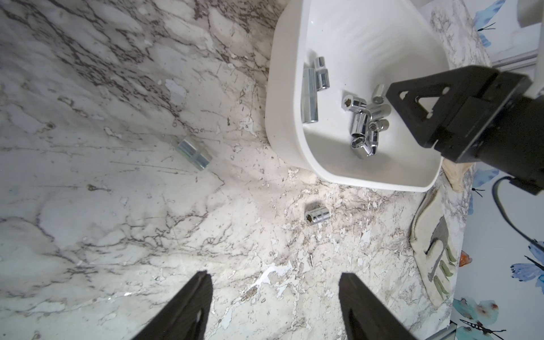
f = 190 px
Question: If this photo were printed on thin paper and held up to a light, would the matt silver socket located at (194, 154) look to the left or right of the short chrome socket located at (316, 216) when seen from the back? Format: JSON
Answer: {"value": "right"}

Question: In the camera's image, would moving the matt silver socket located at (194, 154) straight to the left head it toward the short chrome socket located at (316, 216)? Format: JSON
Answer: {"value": "no"}

